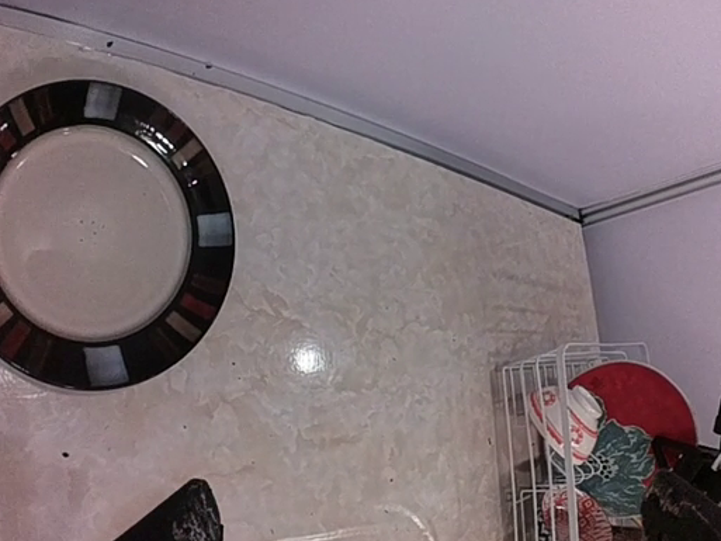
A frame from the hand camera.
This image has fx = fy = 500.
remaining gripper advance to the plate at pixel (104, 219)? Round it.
0.23 m or so.

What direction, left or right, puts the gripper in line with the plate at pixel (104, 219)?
It's left for the plate at pixel (104, 219).

